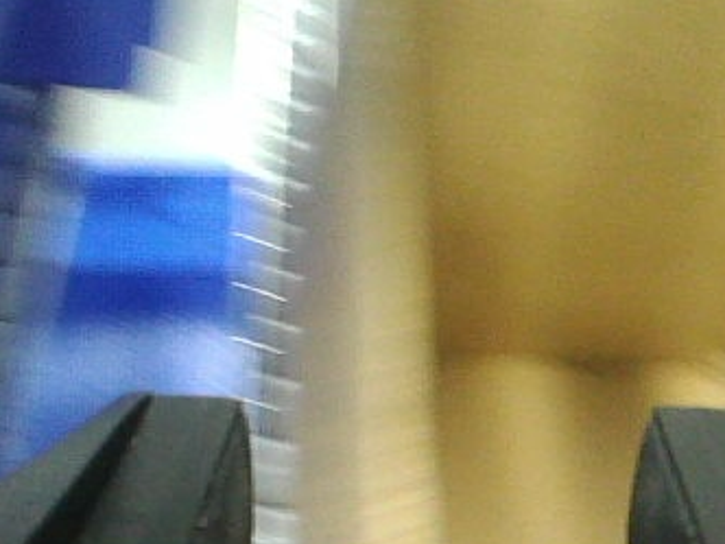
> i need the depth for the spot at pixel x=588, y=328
46.2 cm.
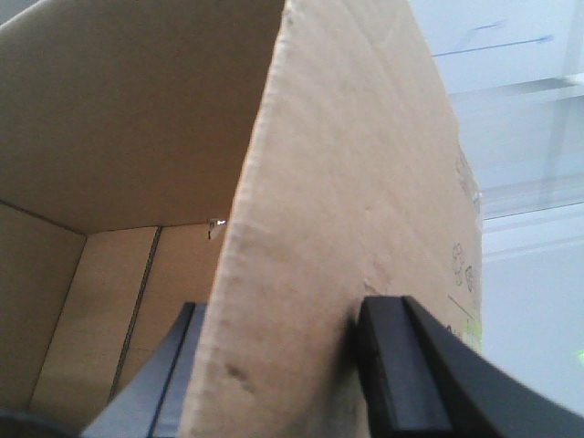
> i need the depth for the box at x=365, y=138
12.1 cm.
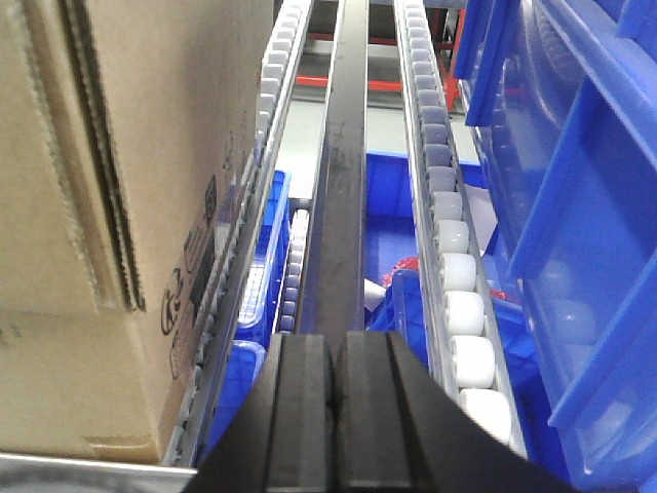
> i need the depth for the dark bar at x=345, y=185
42.4 cm.
